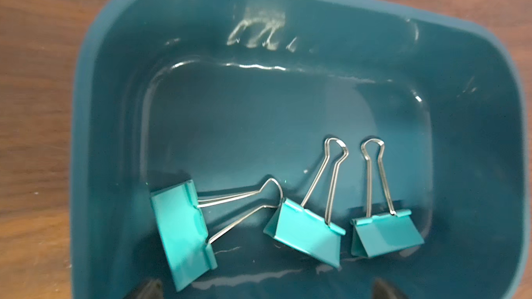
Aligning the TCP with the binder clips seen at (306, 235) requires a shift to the right.
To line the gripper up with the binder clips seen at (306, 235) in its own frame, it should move 2.9 centimetres right and 4.8 centimetres down.
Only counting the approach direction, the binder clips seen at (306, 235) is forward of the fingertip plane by 6.5 centimetres.
